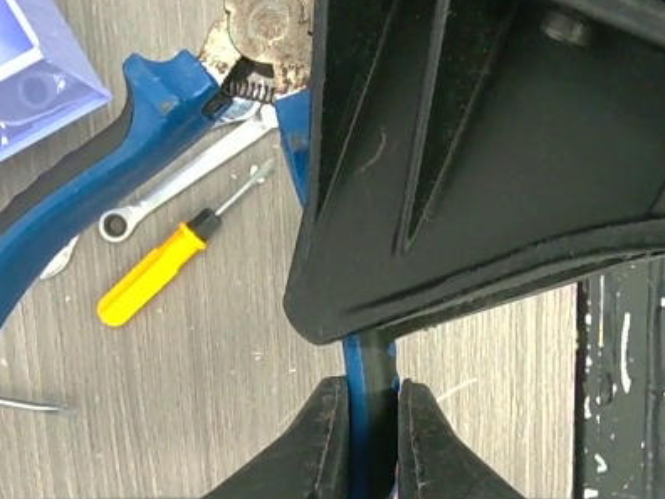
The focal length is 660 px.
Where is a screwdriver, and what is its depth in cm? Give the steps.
Pixel: (165, 261)
Edge pixels: (102, 321), (273, 162)
Size in pixels = sqrt((273 - 102)**2 + (321 - 162)**2) = 233 px
Real size ~ 13.2 cm
Distance = focal length * real size / size in pixels = 660 * 13.2 / 233 = 37.4 cm
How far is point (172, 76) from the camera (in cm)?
13.0
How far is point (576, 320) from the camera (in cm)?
40.9
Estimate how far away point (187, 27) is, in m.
0.368
